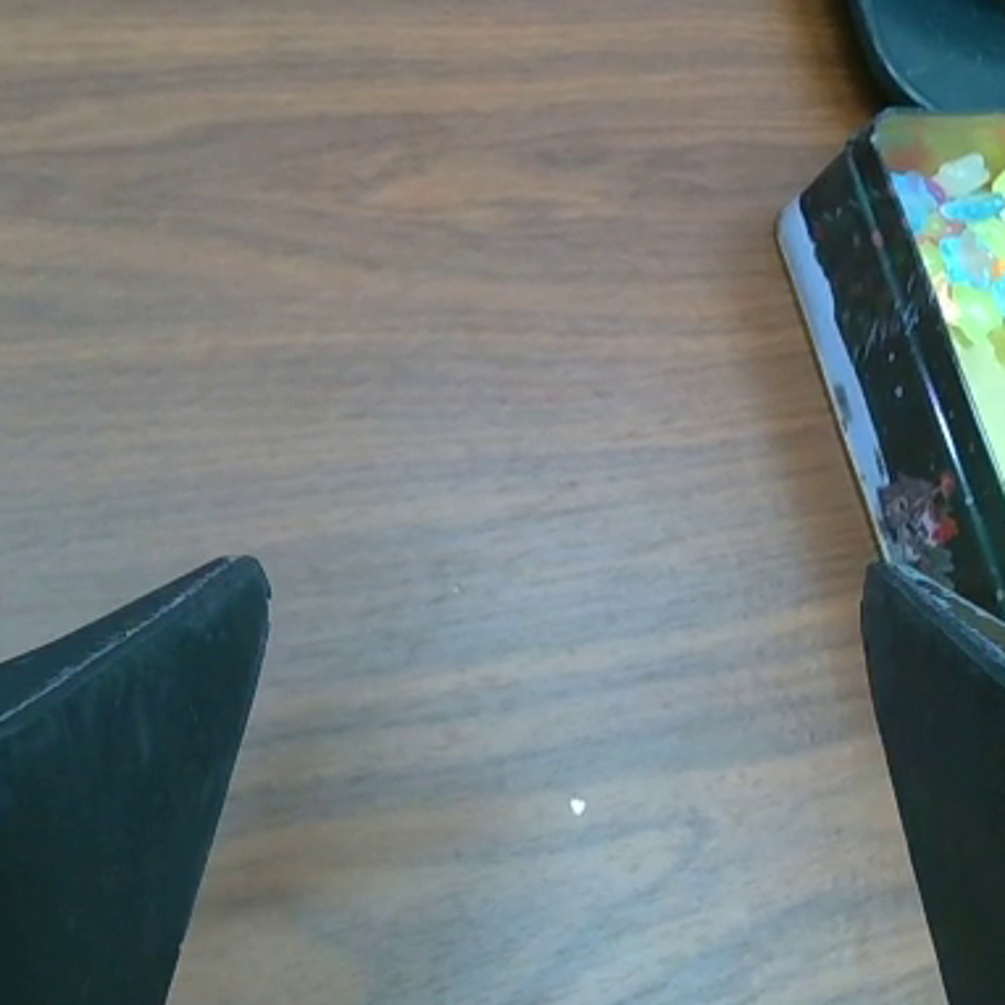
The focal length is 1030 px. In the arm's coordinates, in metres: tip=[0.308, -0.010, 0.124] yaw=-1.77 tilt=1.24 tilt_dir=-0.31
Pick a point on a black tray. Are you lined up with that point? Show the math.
Black tray: pixel (951, 40)
Going straight down, the gripper lands at: (433, 683)
Gap right in the image ≈ 0.181 m
Gap up in the image ≈ 0.247 m
Image right, in the arm's axes = (cos(yaw), sin(yaw)) = (cos(-1.77), sin(-1.77)) = (-0.198, -0.980)
Image up, in the arm's axes = (-sin(yaw), cos(yaw)) = (0.980, -0.198)
Move = gap right × image right + gap up × image up = 0.181 × (-0.198, -0.980) + 0.247 × (0.980, -0.198) = (0.206, -0.226) m
Goal = tip + move = (0.308, -0.010) + (0.206, -0.226) = (0.514, -0.236) m
Length of the move = √(0.206² + (-0.226)²) = 0.306 m
Lined up (within 0.02 m)? 0.306 ≥ 0.02, so no
